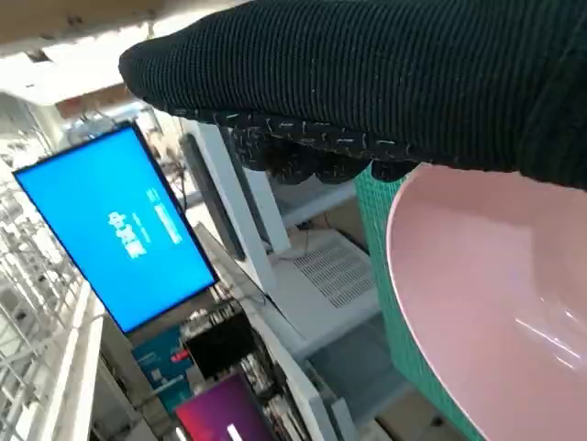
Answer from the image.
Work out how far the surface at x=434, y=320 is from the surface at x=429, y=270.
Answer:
3.3 cm.
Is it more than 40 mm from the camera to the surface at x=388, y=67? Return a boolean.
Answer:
True
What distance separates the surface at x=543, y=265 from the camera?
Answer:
18.7 cm.
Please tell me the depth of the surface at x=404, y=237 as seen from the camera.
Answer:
18.9 cm.
